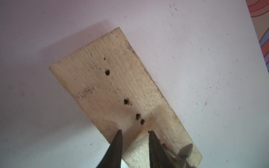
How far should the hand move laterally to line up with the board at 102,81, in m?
left: 0.035
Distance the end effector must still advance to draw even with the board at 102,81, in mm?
26
